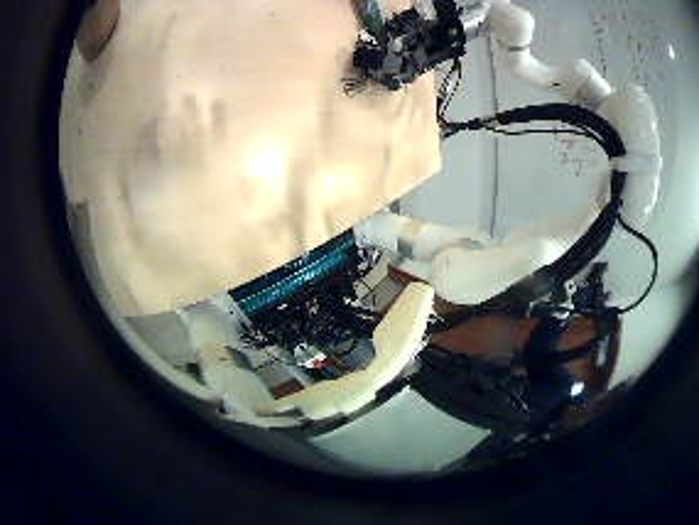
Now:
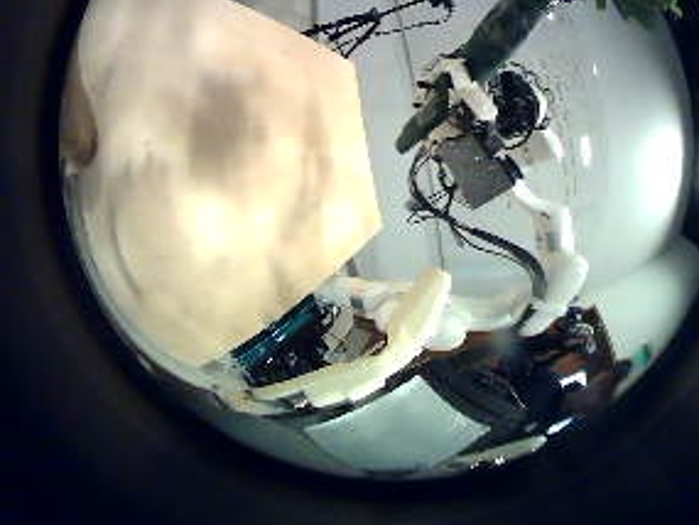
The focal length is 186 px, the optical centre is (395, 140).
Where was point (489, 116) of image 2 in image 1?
moved
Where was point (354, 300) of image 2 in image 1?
[402, 244]
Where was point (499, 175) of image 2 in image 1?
moved
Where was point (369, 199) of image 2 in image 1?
[431, 133]
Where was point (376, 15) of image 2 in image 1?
out of view
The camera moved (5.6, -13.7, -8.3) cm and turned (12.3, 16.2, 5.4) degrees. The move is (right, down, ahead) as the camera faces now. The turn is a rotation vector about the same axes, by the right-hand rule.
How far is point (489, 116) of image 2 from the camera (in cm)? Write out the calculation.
Match in image 1: it moved, so can't triangulate
Estimated depth ≈ 14.3 cm
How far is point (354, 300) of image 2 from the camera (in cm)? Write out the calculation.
Match in image 1: (402, 244)
Lens distortion: too large to triangulate
Estimated depth ≈ 39.7 cm
